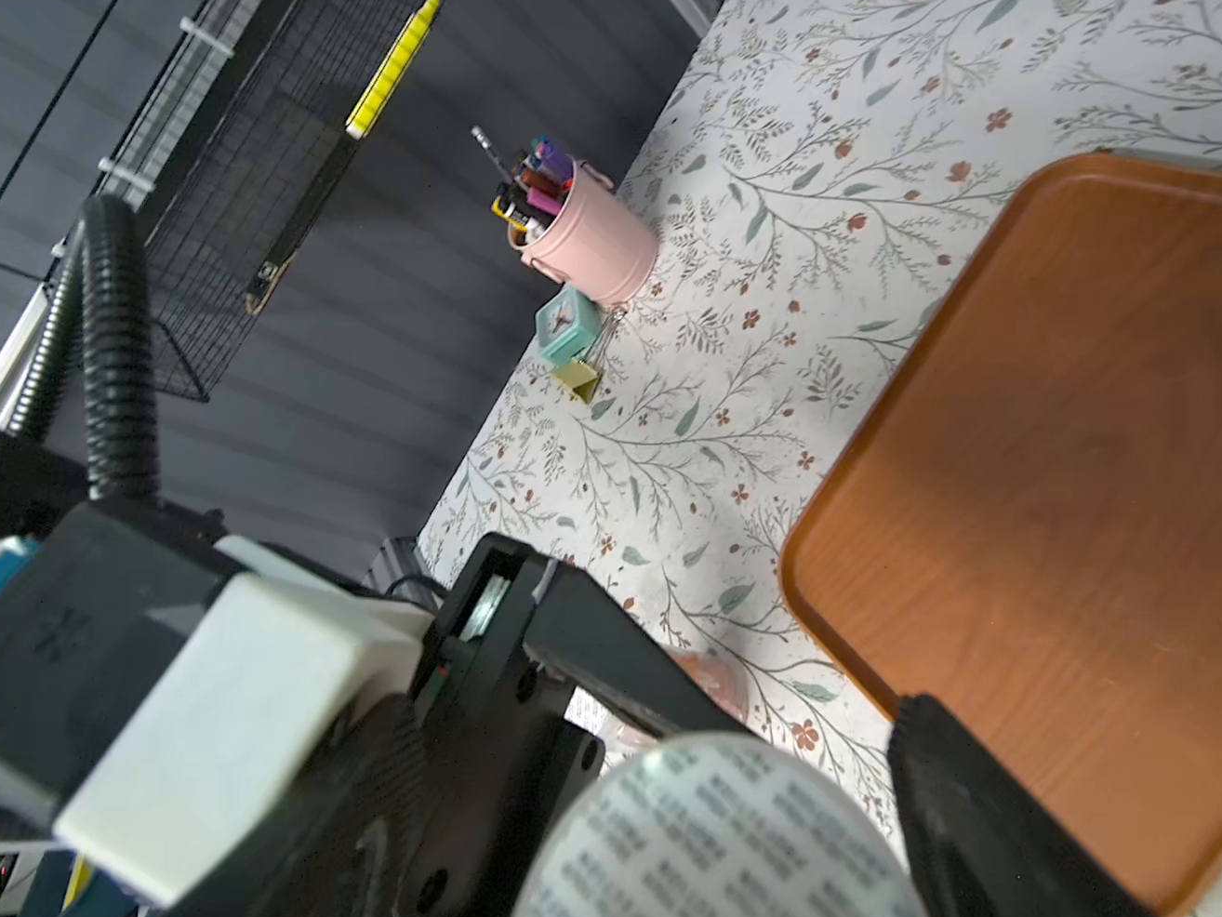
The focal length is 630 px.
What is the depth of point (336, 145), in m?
0.467
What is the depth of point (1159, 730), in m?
0.256
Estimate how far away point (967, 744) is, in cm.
7.9
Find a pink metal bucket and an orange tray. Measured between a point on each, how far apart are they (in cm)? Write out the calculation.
Pink metal bucket: pixel (594, 249), depth ≈ 57.9 cm
Orange tray: pixel (1215, 407), depth ≈ 28.3 cm
Difference across the image ≈ 33.7 cm
Depth difference = 57.9 − 28.3 = 29.6 cm
Distance = √(difference across the image² + depth difference²) = √(33.7² + 29.6²) = 44.9 cm
